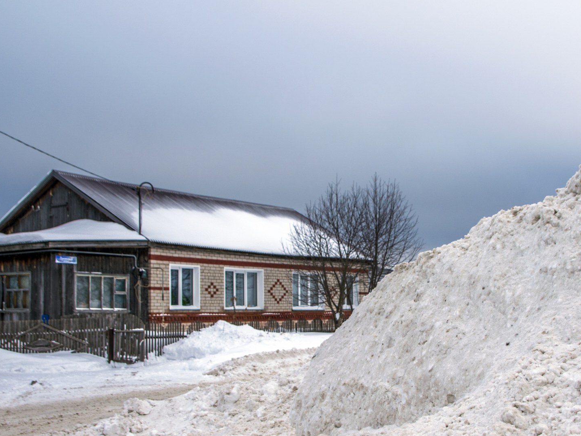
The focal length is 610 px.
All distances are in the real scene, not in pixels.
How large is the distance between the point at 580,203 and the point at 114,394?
9.13m

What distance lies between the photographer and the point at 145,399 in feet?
30.6

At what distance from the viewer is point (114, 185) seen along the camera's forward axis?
91.3 ft

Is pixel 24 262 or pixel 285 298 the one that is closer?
pixel 24 262

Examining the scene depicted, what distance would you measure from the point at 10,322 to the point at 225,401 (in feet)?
36.5

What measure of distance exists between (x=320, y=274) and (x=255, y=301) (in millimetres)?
3175

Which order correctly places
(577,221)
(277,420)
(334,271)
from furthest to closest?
(334,271) > (277,420) > (577,221)

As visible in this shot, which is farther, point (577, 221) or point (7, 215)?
point (7, 215)

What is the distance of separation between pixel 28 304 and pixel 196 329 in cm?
672

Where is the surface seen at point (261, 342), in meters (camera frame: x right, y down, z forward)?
(-0.88, 3.77, 18.44)

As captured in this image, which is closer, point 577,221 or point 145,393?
point 577,221

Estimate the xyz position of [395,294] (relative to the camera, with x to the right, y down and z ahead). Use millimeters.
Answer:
(1215, 884, 6997)

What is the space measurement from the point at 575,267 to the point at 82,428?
6.30m

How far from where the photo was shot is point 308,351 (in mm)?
17369

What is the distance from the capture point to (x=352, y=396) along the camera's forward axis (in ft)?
19.6

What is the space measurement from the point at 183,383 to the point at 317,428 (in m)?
7.43

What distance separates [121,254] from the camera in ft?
73.3

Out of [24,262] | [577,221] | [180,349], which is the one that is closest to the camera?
[577,221]

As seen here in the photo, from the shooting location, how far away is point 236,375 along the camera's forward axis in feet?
45.0

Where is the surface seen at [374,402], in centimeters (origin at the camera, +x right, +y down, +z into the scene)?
(78, 172, 566)

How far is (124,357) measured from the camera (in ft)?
53.4

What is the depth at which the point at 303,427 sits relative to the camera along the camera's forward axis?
626cm

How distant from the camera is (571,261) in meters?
5.42
